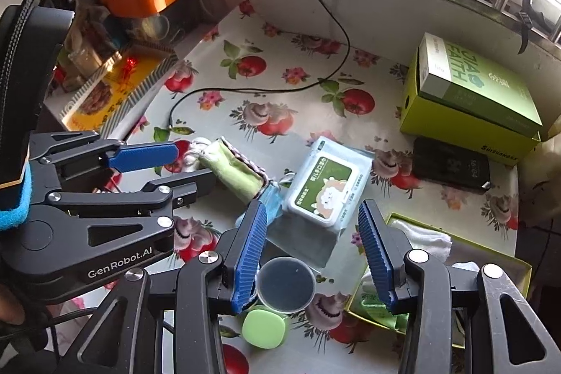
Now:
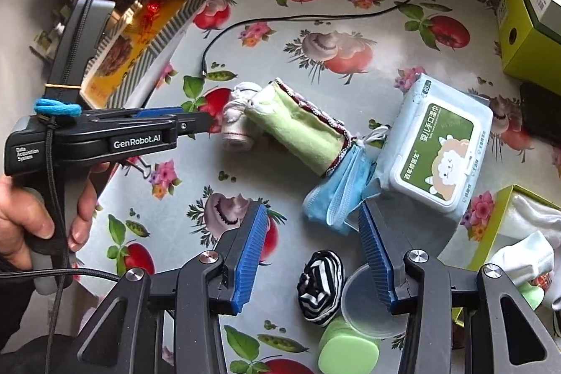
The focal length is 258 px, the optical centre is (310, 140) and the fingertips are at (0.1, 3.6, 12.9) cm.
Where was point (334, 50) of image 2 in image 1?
[266, 117]
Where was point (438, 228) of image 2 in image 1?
[323, 238]
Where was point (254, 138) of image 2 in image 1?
[204, 177]
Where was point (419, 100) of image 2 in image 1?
[314, 155]
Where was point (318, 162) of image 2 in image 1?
[245, 195]
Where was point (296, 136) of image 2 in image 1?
[231, 177]
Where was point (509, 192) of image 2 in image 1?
[388, 218]
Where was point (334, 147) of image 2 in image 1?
[256, 185]
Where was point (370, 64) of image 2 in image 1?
[290, 128]
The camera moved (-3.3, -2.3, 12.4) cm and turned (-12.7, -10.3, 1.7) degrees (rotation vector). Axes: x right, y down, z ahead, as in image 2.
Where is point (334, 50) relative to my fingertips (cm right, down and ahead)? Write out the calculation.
Same point in image 1: (266, 117)
Lens distortion: too large to triangulate
Depth by eye ≈ 33.3 cm
Right of the camera ≈ 3.3 cm
Down from the camera ≈ -12.1 cm
From the fingertips = (right, down, depth) - fingertips = (3.3, -12.1, 33.3) - (0.1, 3.6, 12.9) = (3.2, -15.7, 20.4) cm
Would closing now pinch that exact spot? no
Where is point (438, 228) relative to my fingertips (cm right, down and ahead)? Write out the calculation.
Same point in image 1: (323, 238)
Lens distortion: too large to triangulate
Depth by eye ≈ 19.1 cm
Right of the camera ≈ 10.8 cm
Down from the camera ≈ 7.4 cm
From the fingertips = (right, down, depth) - fingertips = (10.8, 7.4, 19.1) - (0.1, 3.6, 12.9) = (10.7, 3.8, 6.2) cm
Would closing now pinch that exact spot? no
